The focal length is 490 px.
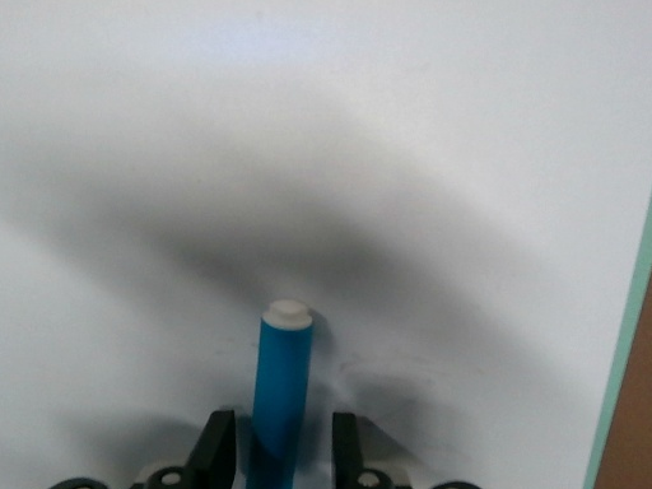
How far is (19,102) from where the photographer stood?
14.5 centimetres

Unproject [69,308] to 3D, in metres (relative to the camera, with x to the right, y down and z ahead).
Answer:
(-0.082, 0.021, 0.155)

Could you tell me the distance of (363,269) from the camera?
0.505ft

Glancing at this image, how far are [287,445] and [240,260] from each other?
0.059 m

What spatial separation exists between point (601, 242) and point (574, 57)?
56 mm

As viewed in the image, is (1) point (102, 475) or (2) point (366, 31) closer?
(2) point (366, 31)

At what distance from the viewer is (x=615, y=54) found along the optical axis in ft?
0.477

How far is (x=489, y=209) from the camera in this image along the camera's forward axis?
15.2 cm

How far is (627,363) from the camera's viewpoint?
16.1 cm

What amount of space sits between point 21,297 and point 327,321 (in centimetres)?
9.8

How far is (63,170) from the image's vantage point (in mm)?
148

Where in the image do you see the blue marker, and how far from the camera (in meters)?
(283, 429), 0.148 meters

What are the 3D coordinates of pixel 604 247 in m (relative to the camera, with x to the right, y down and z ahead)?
(0.087, 0.001, 0.154)

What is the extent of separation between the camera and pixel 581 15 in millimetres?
144

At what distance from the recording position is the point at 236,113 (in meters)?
0.146

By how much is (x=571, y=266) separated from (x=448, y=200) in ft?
0.147
